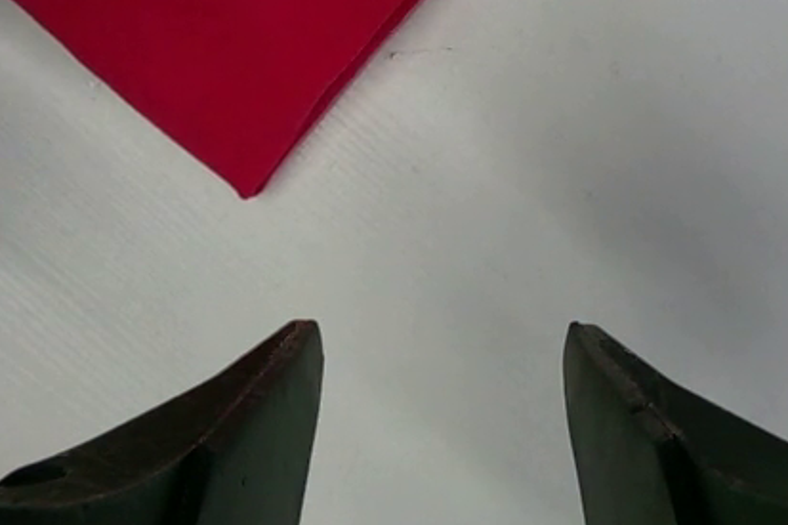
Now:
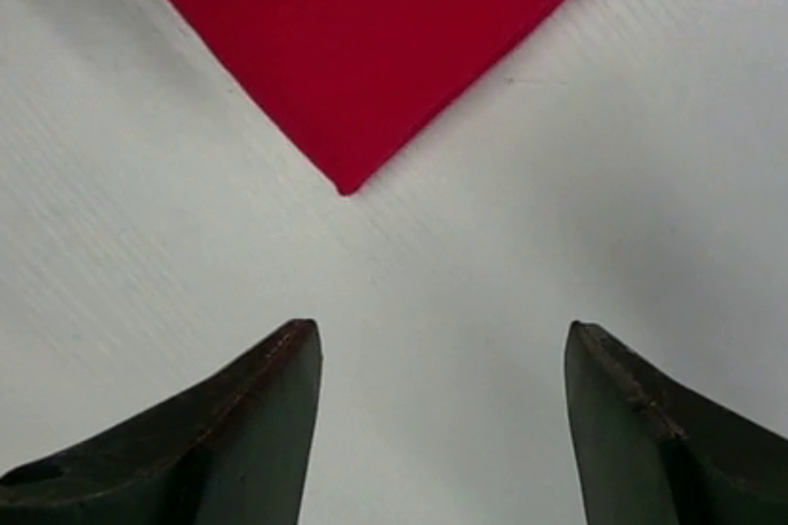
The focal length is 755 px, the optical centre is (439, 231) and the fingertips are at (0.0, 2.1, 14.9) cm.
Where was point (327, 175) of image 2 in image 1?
[224, 178]
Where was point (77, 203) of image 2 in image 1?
out of view
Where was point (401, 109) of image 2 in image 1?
[289, 100]
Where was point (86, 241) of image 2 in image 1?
out of view
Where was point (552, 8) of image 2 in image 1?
out of view
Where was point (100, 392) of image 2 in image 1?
[22, 424]
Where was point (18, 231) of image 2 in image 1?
out of view
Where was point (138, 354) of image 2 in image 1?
[52, 383]
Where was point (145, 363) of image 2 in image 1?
[63, 391]
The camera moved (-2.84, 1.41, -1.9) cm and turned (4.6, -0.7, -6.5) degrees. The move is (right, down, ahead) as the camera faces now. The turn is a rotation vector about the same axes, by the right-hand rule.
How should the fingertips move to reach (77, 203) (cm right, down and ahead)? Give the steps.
Same point in image 1: out of view, so can't triangulate
Depth by eye ≈ 29.0 cm
Right of the camera ≈ -14.1 cm
Down from the camera ≈ -1.1 cm
From the fingertips = (right, down, depth) - fingertips = (-14.1, -1.1, 29.0) - (0.0, 2.1, 14.9) = (-14.1, -3.2, 14.1) cm
Between the fingers? no
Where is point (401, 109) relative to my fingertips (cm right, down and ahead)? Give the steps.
Same point in image 1: (289, 100)
Lens distortion: small
Corrected for the turn = (289, 100) rotated by (-4.6, 0.7, 6.5) degrees = (312, 146)
Disparity in x = 312 - 401 = -89 px
Pixels from centre = 312 - 439 = -127 px
Depth = (focal length * move right - pixels from centre * move ahead) / disparity = (755 * (-2.84) - (-127) * (-1.9)) / (-89) = (-2144.2 - 241.3) / (-89) = -2385.5 / (-89) = 26.8 cm
Right of the camera = (x - centre x) * depth / focal length = (401 - 439) * 26.8 / 755 = -1.3 cm
Down from the camera = (y - centre y) * depth / focal length = (109 - 231) * 26.8 / 755 = -4.3 cm
From the fingertips = (right, down, depth) - fingertips = (-1.3, -4.3, 26.8) - (0.0, 2.1, 14.9) = (-1.3, -6.4, 11.9) cm
Between the fingers? no
